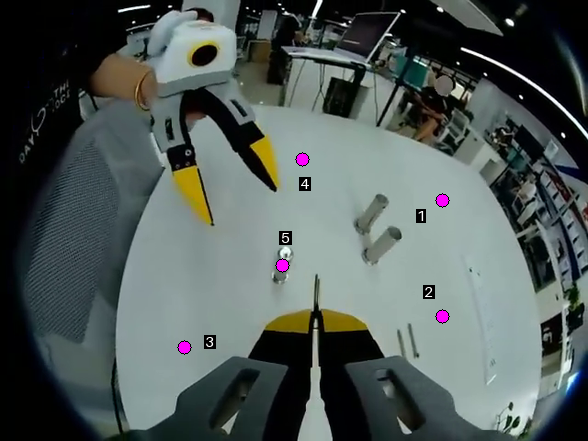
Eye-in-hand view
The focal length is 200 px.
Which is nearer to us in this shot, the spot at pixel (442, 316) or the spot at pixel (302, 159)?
the spot at pixel (442, 316)

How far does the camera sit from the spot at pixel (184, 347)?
14.1 cm

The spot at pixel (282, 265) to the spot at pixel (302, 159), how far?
23.3 cm

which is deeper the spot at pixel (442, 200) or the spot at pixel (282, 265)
the spot at pixel (442, 200)

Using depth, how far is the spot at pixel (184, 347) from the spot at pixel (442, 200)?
55.3 cm

